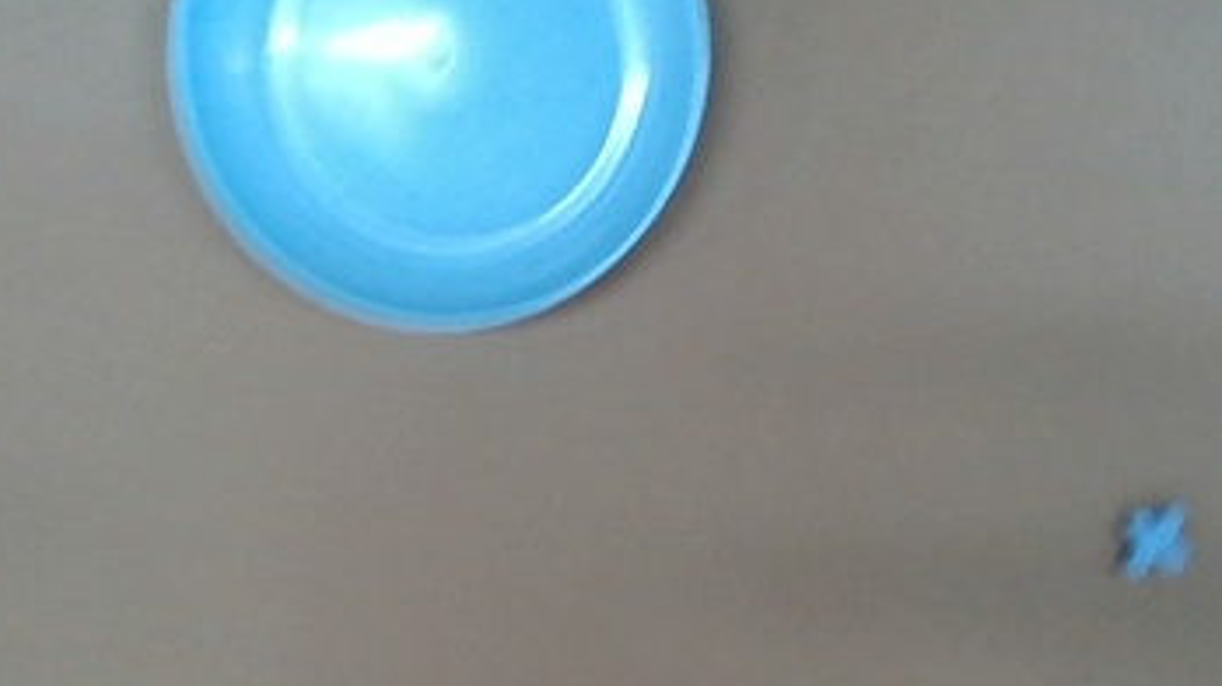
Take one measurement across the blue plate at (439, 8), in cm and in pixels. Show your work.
Actual size ≈ 20.2 cm
Edges: (169, 50), (709, 50)
Size in the image = 709 − 169 = 540 px
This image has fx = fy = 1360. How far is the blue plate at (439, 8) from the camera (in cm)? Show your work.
Depth = focal length × actual size ÷ size in the image = 1360 × 20.2 ÷ 540 = 50.9 cm
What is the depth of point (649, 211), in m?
0.518
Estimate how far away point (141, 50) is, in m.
0.532
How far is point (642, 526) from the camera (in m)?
0.568
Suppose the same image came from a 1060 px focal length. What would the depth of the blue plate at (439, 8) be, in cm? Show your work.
Depth = focal length × actual size ÷ size in the image = 1060 × 20.2 ÷ 540 = 39.7 cm
